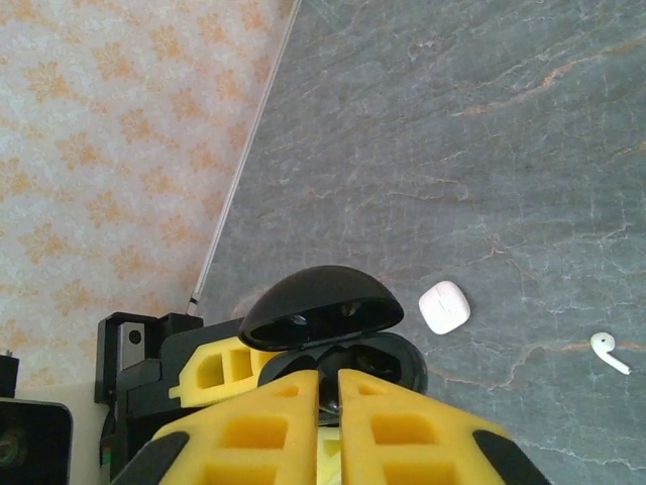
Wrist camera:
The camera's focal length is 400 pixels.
Quick one: depth of the closed white case at <443, 307>? Answer in centimeters. A rough figure will do. Write numbers in words. Answer: thirty-eight centimetres
More than 84 centimetres between the camera and the grey table at <485, 121>? (yes/no) Answer: no
Work out how far the point at <568, 401> is from the camera's viewpoint. Answer in centimeters. A rough figure will do. Write numbers in words. Answer: thirty-two centimetres
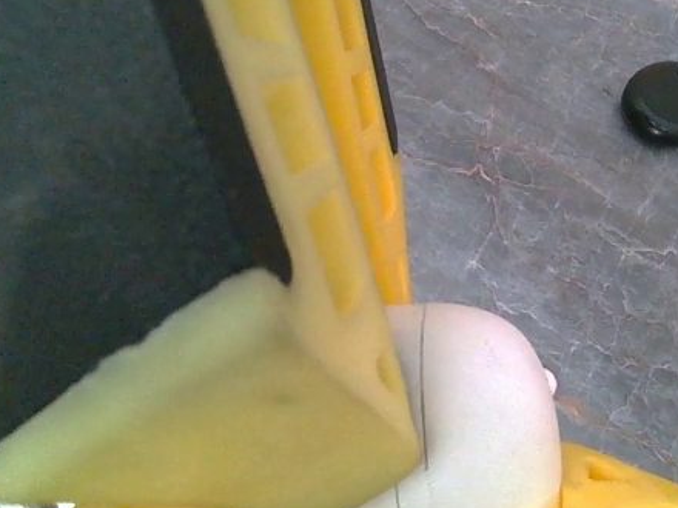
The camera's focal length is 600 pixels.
Quick one: depth of the point at <590, 14>? Answer in centimeters. A rough figure will do. Write numbers in words. Answer: thirty-four centimetres
More than 20 centimetres between the camera and the closed black round case at <669, 102>? (yes/no) Answer: yes
Work out how far the point at <481, 481> is from the camera's viewpoint. Answer in centimeters. A rough figure will do. Write numbers in words. Answer: seven centimetres
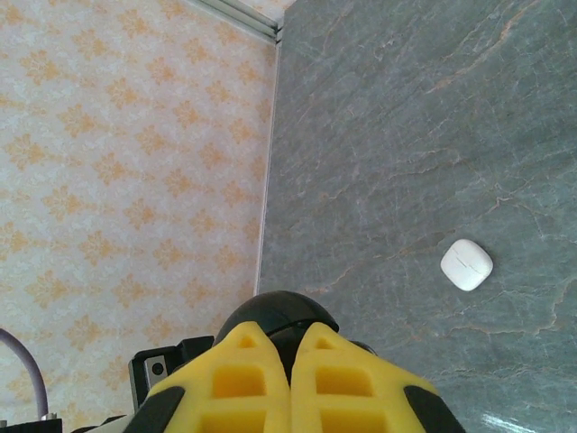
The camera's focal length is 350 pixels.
Quick one: depth of the closed white case at <466, 264>? Answer in centimeters. A rough figure will do. Write numbers in words. Answer: thirty-five centimetres
More than 30 centimetres between the camera and the point at <147, 286>? (yes/no) Answer: yes
Work out how far the point at <165, 115> is from the camera's viewpoint. Answer in centimeters. A rough figure will do. Write numbers in words. Answer: sixty-nine centimetres
